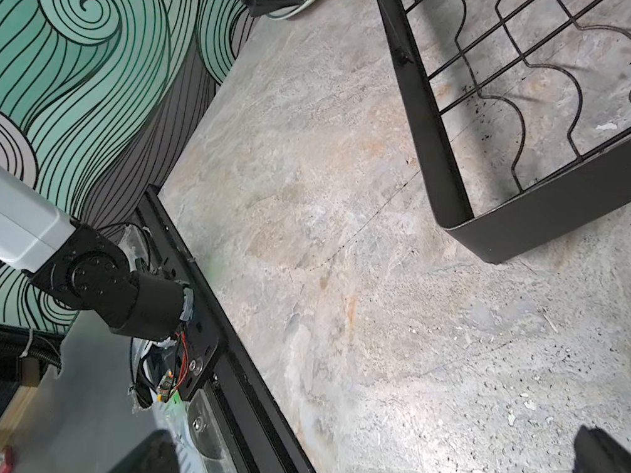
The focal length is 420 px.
Question: Depth of pixel (130, 416) from the viewer?
(a) 36.7 centimetres
(b) 52.4 centimetres
Answer: (b)

Question: Range to pixel (161, 53)?
(a) 123.5 centimetres
(b) 68.2 centimetres
Answer: (b)

Question: Estimate the camera's range to pixel (470, 438).
(a) 15.0 centimetres
(b) 23.7 centimetres
Answer: (b)

Question: What's the as-the-crow-flies distance from pixel (314, 244) to pixel (130, 416)?
(a) 30.6 centimetres
(b) 54.4 centimetres
(c) 17.2 centimetres
(d) 9.7 centimetres
Answer: (a)

Question: Along the viewing direction, how far away is pixel (514, 404)?
(a) 96.8 centimetres
(b) 46.7 centimetres
(c) 22.5 centimetres
Answer: (c)

Question: Camera distance of pixel (240, 434)?
(a) 23.8 centimetres
(b) 38.3 centimetres
(c) 61.7 centimetres
(d) 14.8 centimetres
Answer: (b)

Question: Give an estimate of the distance between pixel (470, 438) and pixel (237, 471).
(a) 33.9 centimetres
(b) 8.3 centimetres
(c) 21.2 centimetres
(d) 13.2 centimetres
Answer: (c)

Question: Can you tell how far pixel (314, 244) is from the camera?
(a) 39.2 centimetres
(b) 60.4 centimetres
Answer: (a)

